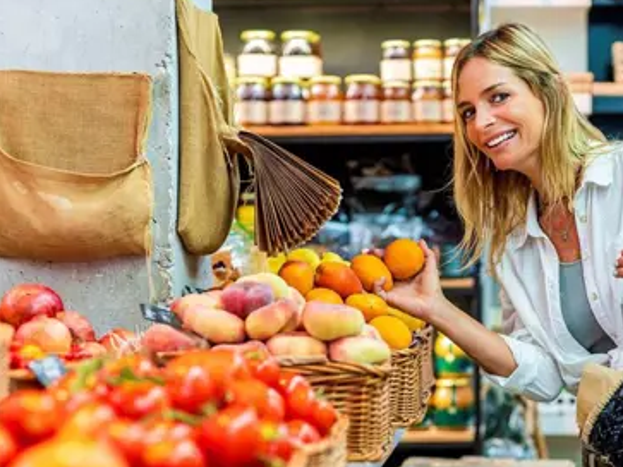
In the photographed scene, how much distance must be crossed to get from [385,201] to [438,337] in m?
0.61

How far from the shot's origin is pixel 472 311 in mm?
5070

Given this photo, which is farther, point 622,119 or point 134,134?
point 622,119

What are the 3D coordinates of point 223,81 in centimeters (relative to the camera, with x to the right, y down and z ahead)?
(-19, -34, 295)

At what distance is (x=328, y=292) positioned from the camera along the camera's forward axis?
7.31 feet

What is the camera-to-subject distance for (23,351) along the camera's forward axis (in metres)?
1.81

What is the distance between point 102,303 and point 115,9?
1.92ft

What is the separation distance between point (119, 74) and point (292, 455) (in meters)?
1.43

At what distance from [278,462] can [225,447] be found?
2.1 inches

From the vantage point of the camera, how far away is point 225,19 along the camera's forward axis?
5535 millimetres

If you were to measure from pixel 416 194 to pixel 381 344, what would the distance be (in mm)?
3215

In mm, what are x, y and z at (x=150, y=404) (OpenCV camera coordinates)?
(-155, 164, 1255)

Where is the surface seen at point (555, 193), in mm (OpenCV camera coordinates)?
(501, -84, 2643)

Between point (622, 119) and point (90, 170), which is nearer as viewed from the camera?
point (90, 170)

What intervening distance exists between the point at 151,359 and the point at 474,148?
1235mm

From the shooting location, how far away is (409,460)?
3.63 metres

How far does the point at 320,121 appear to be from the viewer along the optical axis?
16.3 ft

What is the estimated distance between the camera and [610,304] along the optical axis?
8.53 feet

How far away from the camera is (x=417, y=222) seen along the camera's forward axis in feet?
16.6

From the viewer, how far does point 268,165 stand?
2744 mm

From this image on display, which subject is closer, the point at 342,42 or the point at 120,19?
the point at 120,19
